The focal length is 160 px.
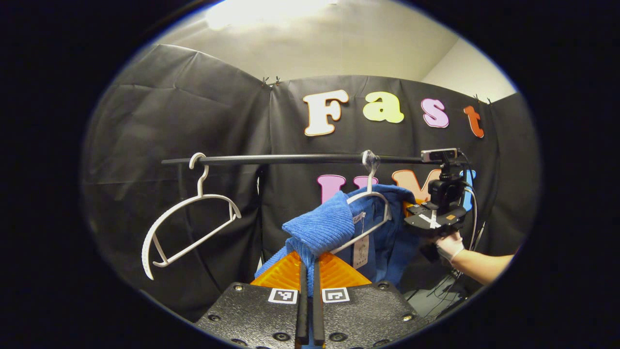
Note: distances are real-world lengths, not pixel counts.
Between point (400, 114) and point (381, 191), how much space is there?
2.195ft

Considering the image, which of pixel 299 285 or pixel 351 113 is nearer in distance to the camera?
pixel 299 285

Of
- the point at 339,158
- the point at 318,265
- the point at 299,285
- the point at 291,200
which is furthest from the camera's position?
the point at 291,200

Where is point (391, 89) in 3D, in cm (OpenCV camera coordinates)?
(48.7, -59.4, 69.1)

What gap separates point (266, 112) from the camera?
2.909ft

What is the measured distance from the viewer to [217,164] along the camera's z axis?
235mm

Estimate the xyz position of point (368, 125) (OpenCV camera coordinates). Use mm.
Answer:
(314, -314, 737)

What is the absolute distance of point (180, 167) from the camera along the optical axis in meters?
0.226

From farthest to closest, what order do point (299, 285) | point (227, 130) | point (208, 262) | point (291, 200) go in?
point (291, 200)
point (227, 130)
point (208, 262)
point (299, 285)

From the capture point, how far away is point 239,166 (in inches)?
28.41

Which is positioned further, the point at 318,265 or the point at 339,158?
the point at 339,158

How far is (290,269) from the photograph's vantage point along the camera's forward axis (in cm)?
9.5

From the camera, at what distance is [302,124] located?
33.37 inches

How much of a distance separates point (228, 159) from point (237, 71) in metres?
0.810

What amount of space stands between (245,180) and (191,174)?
31.4cm

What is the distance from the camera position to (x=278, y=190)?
34.24 inches

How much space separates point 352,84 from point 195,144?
91.2 centimetres

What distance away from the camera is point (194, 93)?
0.413 meters

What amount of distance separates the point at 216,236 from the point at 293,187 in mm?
498

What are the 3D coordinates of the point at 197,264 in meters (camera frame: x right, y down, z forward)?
(-0.464, 0.410, 0.412)

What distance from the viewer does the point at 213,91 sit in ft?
1.664

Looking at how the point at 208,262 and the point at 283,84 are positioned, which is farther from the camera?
the point at 283,84

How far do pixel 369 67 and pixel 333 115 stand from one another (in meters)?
0.592
